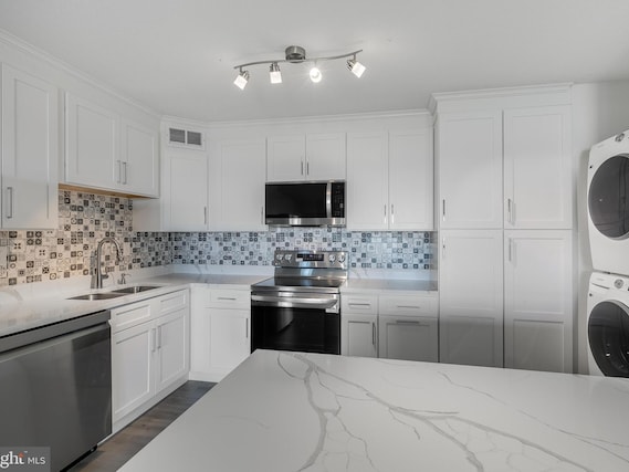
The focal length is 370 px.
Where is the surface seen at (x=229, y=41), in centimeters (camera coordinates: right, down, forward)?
(-45, -104, 199)

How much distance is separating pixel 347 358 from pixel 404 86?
82.2 inches

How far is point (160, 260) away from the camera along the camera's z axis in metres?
3.75

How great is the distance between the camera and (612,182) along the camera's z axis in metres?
1.91

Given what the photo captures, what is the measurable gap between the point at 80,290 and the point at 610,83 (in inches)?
158

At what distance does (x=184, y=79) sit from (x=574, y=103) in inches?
106

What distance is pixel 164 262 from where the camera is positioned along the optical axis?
3.79 m

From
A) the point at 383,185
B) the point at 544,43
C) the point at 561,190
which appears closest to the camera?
the point at 544,43

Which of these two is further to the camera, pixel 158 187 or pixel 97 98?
pixel 158 187

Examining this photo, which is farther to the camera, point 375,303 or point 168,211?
point 168,211

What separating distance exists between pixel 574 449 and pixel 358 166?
2.72 m

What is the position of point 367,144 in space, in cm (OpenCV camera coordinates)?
(46, -79, 318)

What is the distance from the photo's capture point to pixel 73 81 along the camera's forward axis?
2434 millimetres

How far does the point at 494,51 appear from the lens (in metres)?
2.07

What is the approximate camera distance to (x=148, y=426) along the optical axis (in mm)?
2512

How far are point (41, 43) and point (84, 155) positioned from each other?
2.24 ft

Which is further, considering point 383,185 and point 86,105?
point 383,185

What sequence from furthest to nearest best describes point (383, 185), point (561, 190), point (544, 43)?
point (383, 185) > point (561, 190) > point (544, 43)

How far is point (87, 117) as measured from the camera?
2.56m

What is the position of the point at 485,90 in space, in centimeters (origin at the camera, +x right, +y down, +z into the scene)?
(124, -105, 262)

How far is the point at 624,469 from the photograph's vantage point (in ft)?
1.96

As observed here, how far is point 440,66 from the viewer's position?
2.27 metres

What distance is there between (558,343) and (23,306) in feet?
11.2
